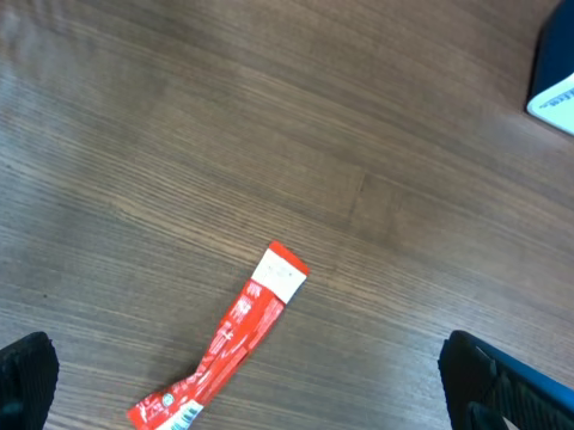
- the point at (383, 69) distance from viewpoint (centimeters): 33.0
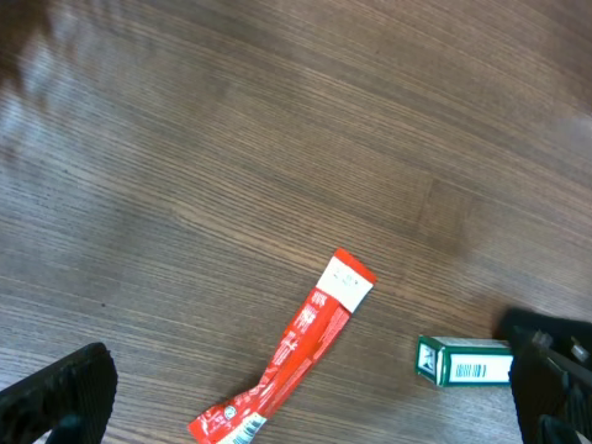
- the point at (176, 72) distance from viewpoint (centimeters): 26.7
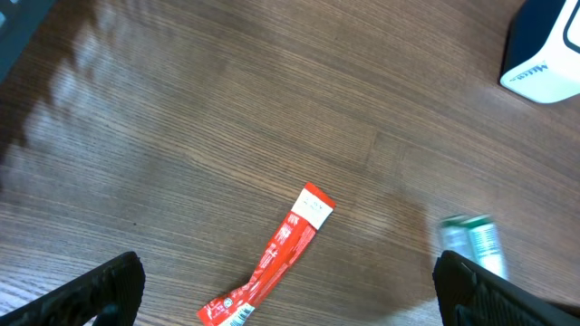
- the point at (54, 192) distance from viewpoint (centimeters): 22.3
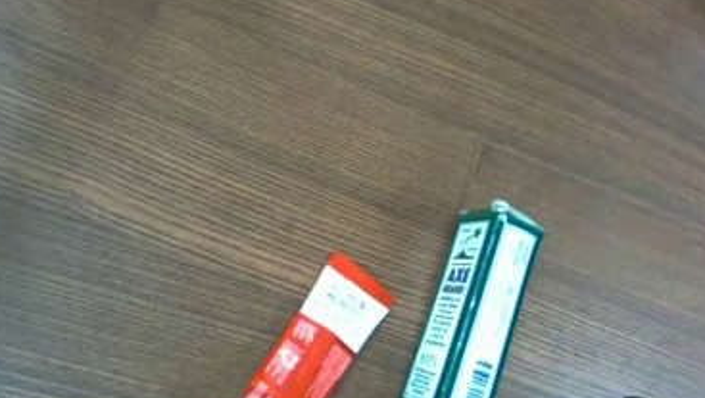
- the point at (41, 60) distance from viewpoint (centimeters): 24.5
